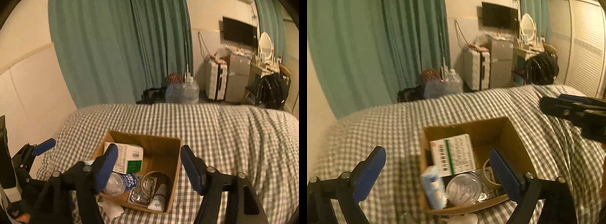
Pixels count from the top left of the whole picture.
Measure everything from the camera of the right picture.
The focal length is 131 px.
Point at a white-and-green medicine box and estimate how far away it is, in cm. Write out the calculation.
Location: (453, 155)
Edge pixels: (432, 160), (473, 151)
Size in pixels = sqrt((473 - 432)^2 + (160 - 151)^2) = 42 px
True size: about 8.3 cm
Distance from the camera = focal length * true size / size in pixels = 131 * 8.3 / 42 = 25.9 cm
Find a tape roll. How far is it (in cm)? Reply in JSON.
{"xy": [487, 176], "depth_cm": 27.6}
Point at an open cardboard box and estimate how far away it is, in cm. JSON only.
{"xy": [487, 133], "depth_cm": 33.2}
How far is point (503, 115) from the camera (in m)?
0.439
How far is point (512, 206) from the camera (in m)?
0.202
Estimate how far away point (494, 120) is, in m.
0.304
